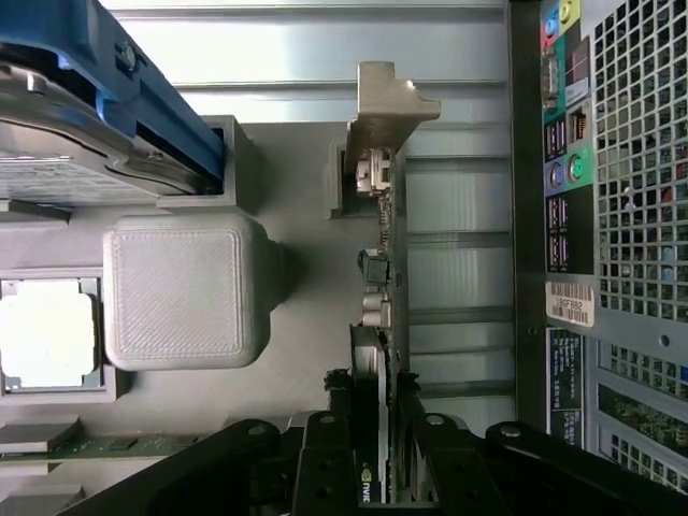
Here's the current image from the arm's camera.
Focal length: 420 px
Which is nearer in depth, the raised grey block at column 184, row 284 or the surface at column 627, row 18?
The raised grey block at column 184, row 284
Along the viewing direction, how far away is the surface at column 247, row 18, in centimetres? Round it. Spell it out.
Twenty-two centimetres
Compare the depth of the gpu at column 386, row 280 and the grey holder tray at column 302, row 215. Which is farther?
The grey holder tray
Distance between the raised grey block at column 184, row 284 and the gpu at column 386, row 280 please
(in centimetres) Round it. Spell it out.
Nine centimetres
At what distance from the camera does the surface at column 43, row 299 appear, in centimetres? Round it. Spell it out.
Twenty centimetres
Which one is closer up, the surface at column 73, row 103 or the surface at column 427, row 178?
The surface at column 73, row 103
Which is farther out, the surface at column 389, row 133 or the surface at column 156, row 382?
The surface at column 156, row 382
